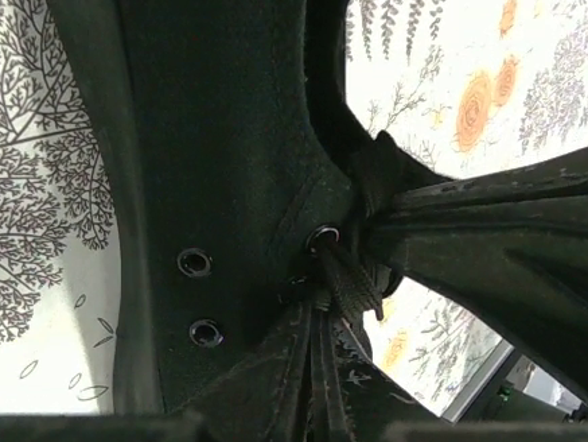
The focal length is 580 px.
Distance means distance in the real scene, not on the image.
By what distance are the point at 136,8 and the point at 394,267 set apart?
7.9 centimetres

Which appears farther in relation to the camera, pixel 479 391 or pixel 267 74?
pixel 479 391

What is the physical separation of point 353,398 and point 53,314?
0.325 ft

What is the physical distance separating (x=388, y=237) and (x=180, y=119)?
0.053 metres

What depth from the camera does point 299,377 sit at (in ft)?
0.332

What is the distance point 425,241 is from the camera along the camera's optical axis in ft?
0.423

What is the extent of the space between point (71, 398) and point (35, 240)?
0.050 metres

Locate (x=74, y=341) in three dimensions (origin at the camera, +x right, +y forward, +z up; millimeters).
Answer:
(-61, 161, -33)

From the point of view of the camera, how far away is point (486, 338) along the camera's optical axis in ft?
1.514

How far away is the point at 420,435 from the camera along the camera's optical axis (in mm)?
33

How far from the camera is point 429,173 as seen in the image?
149 mm

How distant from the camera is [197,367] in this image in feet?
0.476

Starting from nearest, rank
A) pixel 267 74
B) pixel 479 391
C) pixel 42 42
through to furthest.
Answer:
1. pixel 267 74
2. pixel 42 42
3. pixel 479 391

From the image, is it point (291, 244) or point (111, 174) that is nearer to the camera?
point (291, 244)

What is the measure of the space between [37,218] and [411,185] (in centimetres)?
9.2

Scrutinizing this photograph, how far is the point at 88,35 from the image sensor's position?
12.2 centimetres

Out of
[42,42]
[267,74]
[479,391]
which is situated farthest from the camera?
[479,391]

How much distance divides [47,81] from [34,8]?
0.016 meters

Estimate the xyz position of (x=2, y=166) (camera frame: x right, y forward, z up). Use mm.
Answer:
(-66, 134, 12)

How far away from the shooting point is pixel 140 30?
0.361 feet

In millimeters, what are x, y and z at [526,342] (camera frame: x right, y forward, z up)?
(56, 136, -29)

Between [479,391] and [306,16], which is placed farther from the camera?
[479,391]

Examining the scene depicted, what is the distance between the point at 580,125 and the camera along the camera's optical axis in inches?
19.62
